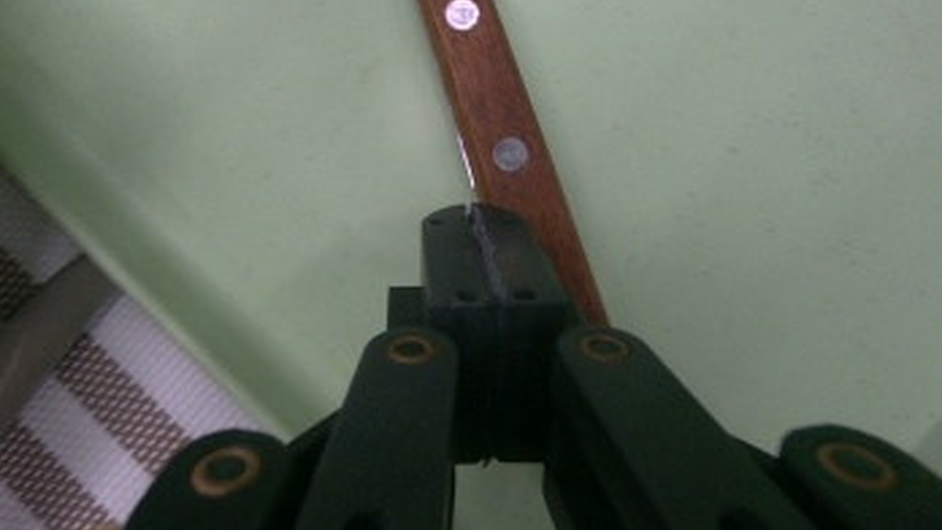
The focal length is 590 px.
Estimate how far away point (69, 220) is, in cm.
12.1
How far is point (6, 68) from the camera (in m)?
0.135
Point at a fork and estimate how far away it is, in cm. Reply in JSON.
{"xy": [499, 133], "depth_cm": 10.6}
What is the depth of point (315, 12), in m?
0.134
